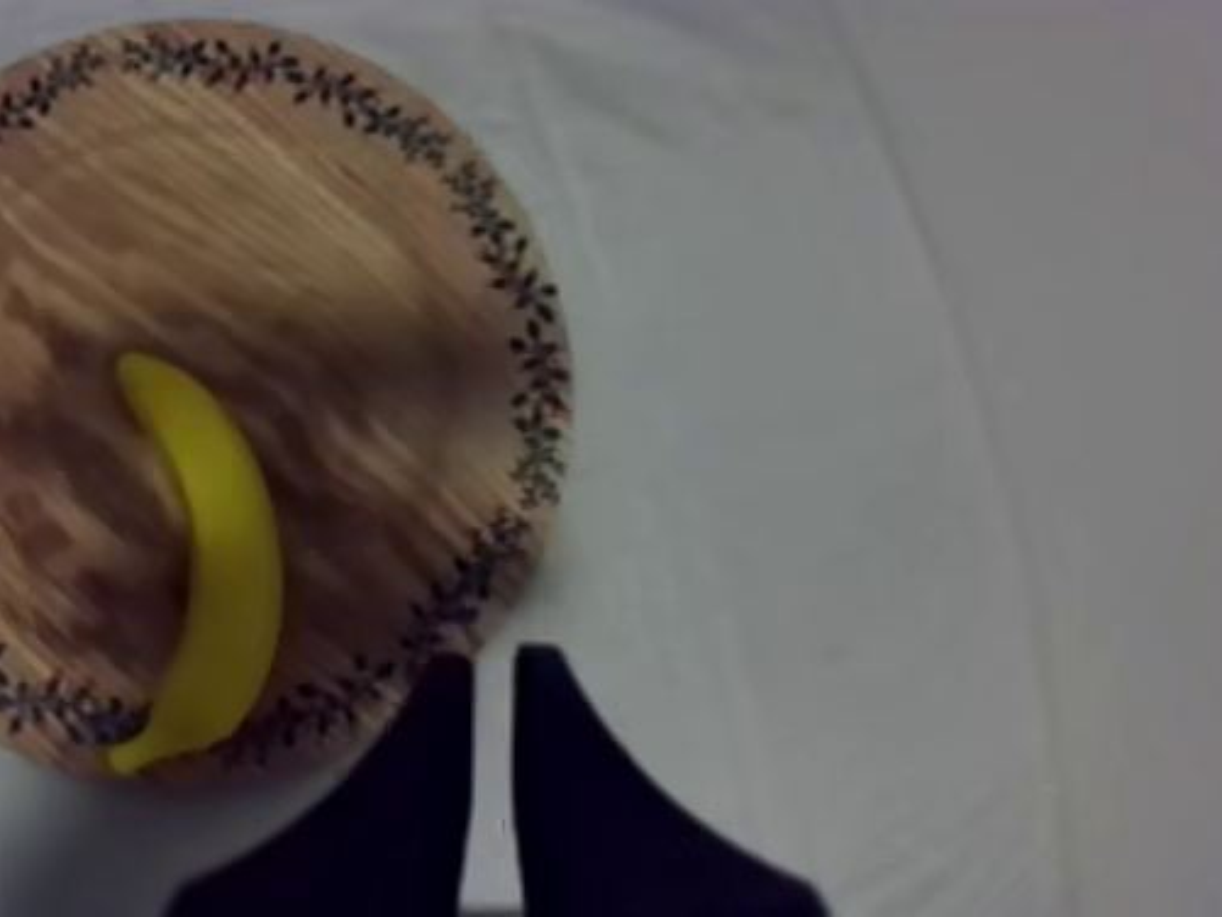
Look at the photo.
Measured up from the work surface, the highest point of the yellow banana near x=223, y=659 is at 3.4 cm.
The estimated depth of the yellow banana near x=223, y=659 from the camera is 29.9 cm.
